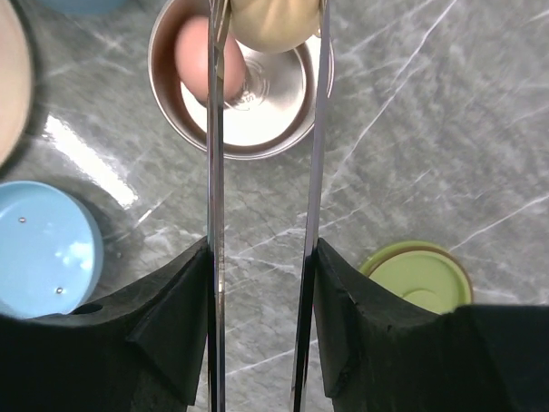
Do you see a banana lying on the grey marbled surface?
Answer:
No, there isn't one.
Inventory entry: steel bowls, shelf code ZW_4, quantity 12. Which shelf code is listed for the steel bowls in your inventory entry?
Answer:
ZW_4
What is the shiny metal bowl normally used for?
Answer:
Holding or mixing food.
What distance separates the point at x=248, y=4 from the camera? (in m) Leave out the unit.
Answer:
0.174
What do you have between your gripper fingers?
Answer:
A pale, rounded, egg-like object.
